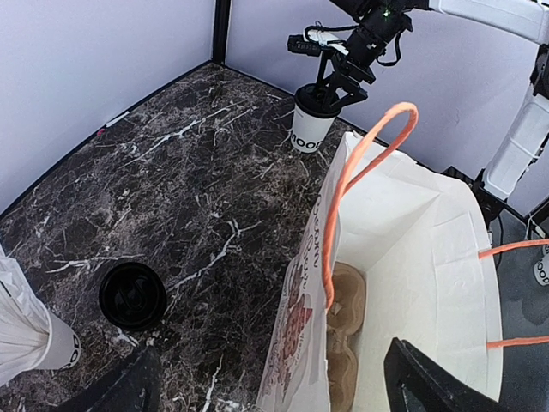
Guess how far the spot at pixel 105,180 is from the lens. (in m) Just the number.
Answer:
0.475
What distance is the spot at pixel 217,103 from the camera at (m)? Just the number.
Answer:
0.640
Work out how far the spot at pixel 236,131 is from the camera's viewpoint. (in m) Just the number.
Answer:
0.591
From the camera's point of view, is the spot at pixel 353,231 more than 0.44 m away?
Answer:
No
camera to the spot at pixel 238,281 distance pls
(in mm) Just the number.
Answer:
415
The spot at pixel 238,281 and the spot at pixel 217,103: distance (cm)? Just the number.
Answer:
41.7
